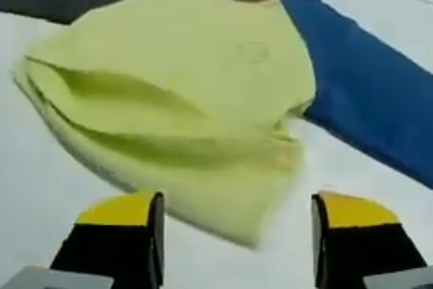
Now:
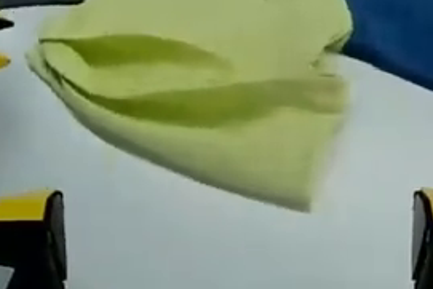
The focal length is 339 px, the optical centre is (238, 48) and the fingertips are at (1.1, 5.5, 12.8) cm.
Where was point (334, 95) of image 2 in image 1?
[290, 156]
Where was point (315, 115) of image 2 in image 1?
[271, 172]
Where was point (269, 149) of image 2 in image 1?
[227, 195]
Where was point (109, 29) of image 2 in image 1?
[94, 63]
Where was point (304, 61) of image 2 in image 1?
[267, 122]
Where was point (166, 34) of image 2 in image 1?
[147, 77]
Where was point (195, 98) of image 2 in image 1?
[168, 143]
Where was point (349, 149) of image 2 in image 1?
[297, 203]
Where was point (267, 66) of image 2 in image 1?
[233, 122]
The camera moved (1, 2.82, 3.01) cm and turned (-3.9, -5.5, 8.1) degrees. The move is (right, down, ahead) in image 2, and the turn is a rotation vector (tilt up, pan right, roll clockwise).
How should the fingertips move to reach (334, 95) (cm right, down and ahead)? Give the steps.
Same point in image 1: (290, 156)
Lens distortion: too large to triangulate
Estimated depth ≈ 22.2 cm
Right of the camera ≈ 6.6 cm
Down from the camera ≈ 3.2 cm
Offset = (right, down, depth) - fingertips = (6.6, 3.2, 22.2) - (1.1, 5.5, 12.8) = (5.5, -2.3, 9.4) cm
If I closed now, would that point be between the fingertips? no
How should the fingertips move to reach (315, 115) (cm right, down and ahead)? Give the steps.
Same point in image 1: (271, 172)
Lens distortion: too large to triangulate
Estimated depth ≈ 22.1 cm
Right of the camera ≈ 5.2 cm
Down from the camera ≈ 4.6 cm
Offset = (right, down, depth) - fingertips = (5.2, 4.6, 22.1) - (1.1, 5.5, 12.8) = (4.1, -0.9, 9.3) cm
If I closed now, would that point be between the fingertips? no
